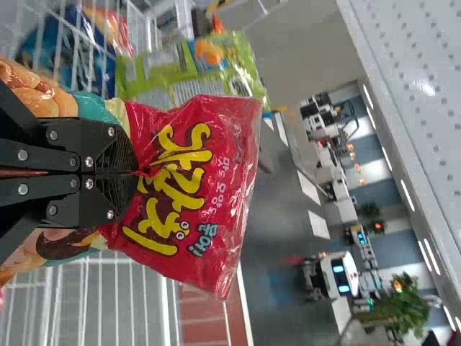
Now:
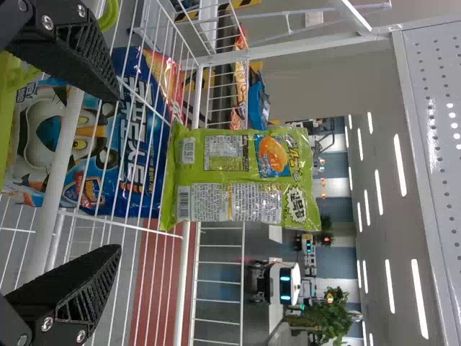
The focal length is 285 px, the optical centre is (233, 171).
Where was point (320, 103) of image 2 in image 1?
[321, 76]
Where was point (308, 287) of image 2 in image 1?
[371, 279]
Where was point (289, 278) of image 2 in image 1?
[343, 267]
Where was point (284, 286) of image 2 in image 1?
[340, 277]
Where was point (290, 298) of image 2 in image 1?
[349, 288]
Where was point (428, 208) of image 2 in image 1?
[362, 45]
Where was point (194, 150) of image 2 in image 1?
[137, 67]
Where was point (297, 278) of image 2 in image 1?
[351, 266]
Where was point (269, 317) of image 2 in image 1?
[335, 316]
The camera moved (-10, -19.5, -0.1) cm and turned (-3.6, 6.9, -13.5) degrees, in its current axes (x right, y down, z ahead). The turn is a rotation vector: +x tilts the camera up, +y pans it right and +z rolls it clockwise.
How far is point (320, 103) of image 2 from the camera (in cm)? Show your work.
Same point in image 1: (321, 76)
Lens distortion: small
Without the rotation = (321, 76) rotated by (3.6, -6.9, 13.5) degrees = (308, 79)
Parallax in y = 79 - 103 = -24 px
Pixels from centre = 79 - 171 = -92 px
Depth = (focal length × move down - pixels from centre × move ahead) / parallax = (285 × (-19.5) - (-92) × (-0.1)) / (-24) = (-5557.5 - 9.2) / (-24) = -5566.7 / (-24) = 231.9 cm
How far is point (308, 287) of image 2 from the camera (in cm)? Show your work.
Same point in image 1: (371, 279)
Lens distortion: small
Without the rotation = (371, 279) rotated by (3.6, -6.9, 13.5) degrees = (304, 278)
Parallax in y = 278 - 287 = -9 px, too small to triangulate
Depth by eye ≈ 685.7 cm
